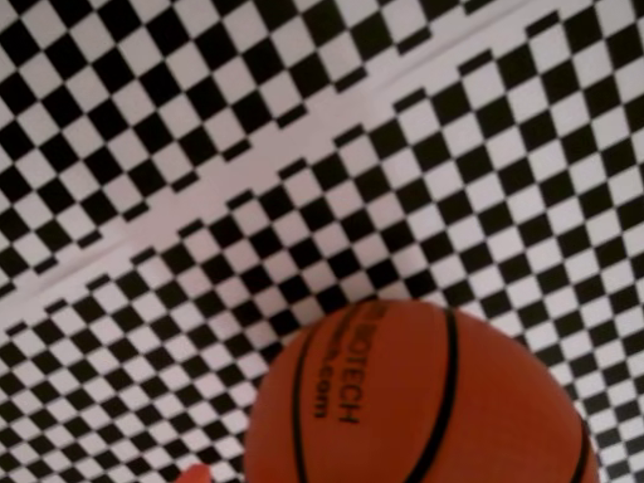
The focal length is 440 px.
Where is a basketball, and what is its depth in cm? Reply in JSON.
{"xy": [420, 439], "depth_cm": 5.6}
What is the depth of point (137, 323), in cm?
10.5
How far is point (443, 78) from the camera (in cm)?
8.3
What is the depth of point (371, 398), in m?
0.061
